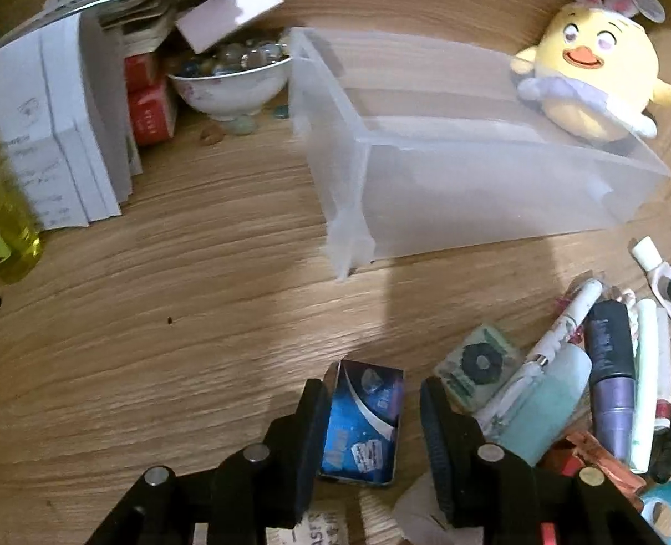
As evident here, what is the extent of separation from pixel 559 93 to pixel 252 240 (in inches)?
12.51

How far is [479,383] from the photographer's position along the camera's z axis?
123 millimetres

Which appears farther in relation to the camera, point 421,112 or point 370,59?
point 421,112

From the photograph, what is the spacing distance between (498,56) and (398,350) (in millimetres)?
265

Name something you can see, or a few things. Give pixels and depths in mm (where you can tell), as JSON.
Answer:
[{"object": "yellow bottle", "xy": [15, 222]}, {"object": "teal tape ring", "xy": [670, 504]}, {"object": "blue box", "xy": [364, 427], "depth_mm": 116}, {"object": "clear bin", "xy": [465, 205]}]

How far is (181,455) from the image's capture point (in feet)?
0.366

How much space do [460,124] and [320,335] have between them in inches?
9.30

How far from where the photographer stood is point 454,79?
0.805 feet

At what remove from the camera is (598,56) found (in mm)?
220

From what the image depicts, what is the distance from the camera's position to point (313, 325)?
150 mm

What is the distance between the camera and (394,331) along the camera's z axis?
150 mm

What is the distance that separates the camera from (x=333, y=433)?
0.114 m

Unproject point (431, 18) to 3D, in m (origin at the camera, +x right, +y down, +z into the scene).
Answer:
(0.091, -0.279, 0.282)

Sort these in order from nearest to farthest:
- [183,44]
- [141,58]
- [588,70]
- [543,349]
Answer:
[543,349] → [141,58] → [183,44] → [588,70]

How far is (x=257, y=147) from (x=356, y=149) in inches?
5.84

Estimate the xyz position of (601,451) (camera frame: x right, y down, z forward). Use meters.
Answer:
(0.106, 0.071, 0.091)

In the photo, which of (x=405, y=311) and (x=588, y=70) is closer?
(x=405, y=311)

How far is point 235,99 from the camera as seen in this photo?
0.715 feet
